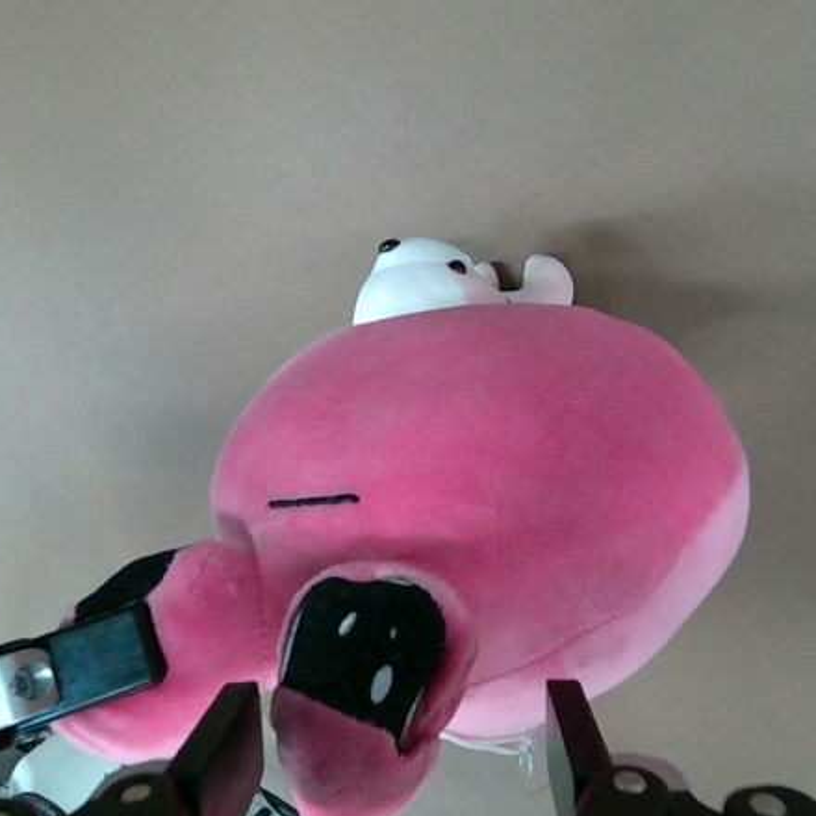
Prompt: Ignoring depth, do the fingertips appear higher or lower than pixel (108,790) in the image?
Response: In the image, the fingertips appear higher than pixel (108,790).

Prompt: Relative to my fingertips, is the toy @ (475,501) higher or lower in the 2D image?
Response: In the 2D image, the toy @ (475,501) appears higher than the fingertips.

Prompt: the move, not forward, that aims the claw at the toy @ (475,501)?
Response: 2.0 cm to the right and 3.5 cm up to line up with the toy @ (475,501).

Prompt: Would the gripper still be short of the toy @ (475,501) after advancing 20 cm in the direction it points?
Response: no

